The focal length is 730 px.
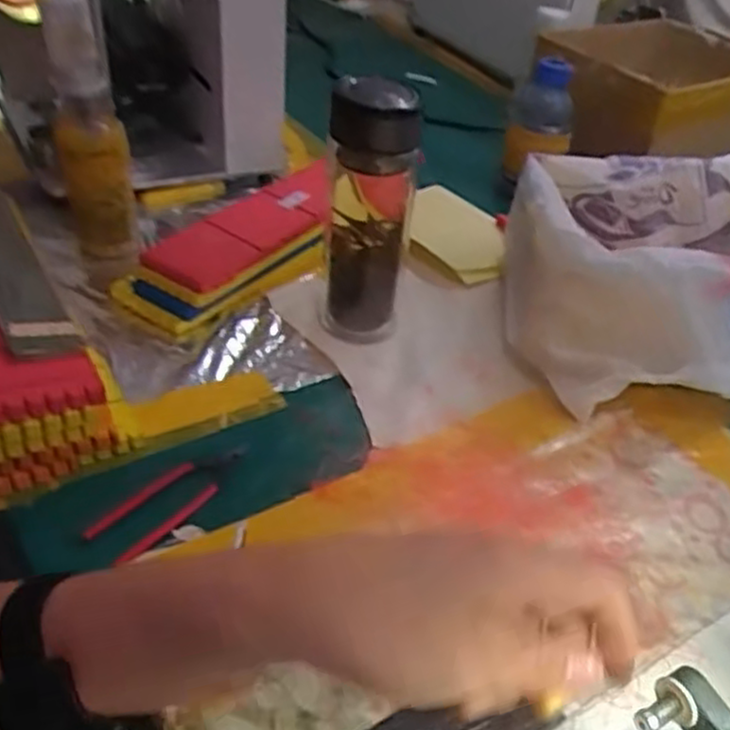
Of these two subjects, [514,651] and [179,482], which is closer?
[514,651]

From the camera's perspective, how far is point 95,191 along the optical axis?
74.3 cm

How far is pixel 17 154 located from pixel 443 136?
23.63 inches

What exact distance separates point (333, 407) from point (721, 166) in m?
0.466

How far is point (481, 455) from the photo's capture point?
1.783 ft

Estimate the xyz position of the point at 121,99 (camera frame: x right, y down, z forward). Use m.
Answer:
(-0.337, -0.370, 1.076)

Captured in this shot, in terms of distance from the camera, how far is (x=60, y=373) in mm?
512

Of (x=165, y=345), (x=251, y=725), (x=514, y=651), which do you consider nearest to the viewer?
(x=514, y=651)

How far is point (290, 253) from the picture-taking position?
28.80 inches

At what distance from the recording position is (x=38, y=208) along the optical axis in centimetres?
85.2

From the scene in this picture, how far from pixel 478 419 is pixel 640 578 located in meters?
0.175

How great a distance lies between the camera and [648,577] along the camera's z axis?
0.465 meters

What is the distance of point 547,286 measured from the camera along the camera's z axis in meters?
0.566

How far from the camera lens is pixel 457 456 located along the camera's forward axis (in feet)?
1.779

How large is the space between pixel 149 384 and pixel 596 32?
888mm

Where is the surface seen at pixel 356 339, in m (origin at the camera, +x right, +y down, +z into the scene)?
(-0.006, -0.022, 0.669)

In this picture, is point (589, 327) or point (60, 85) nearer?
point (589, 327)

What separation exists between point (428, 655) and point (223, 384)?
375mm

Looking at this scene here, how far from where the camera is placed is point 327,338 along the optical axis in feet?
2.221

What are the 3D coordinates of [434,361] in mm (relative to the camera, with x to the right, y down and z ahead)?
(61, -3, 633)

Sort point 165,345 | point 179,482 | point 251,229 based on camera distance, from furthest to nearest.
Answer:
point 251,229
point 165,345
point 179,482

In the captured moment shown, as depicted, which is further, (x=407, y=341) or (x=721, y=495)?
(x=407, y=341)

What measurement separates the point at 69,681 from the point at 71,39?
0.582 metres
